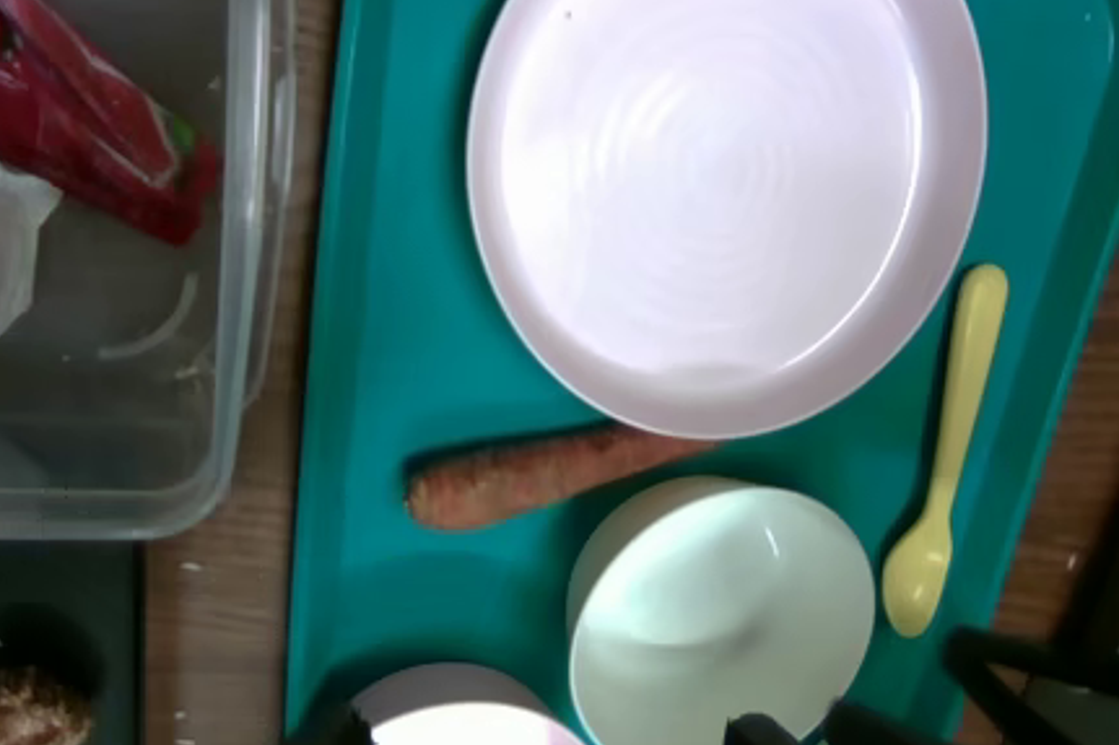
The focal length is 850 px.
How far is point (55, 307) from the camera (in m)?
0.254
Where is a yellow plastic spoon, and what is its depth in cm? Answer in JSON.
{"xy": [915, 572], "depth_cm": 36.3}
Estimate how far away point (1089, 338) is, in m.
0.366
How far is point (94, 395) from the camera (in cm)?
26.6
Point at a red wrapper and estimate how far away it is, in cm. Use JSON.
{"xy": [71, 123], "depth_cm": 22.4}
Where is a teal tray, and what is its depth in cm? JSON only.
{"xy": [429, 382], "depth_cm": 29.7}
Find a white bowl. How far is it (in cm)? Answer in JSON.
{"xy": [723, 590], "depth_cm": 34.0}
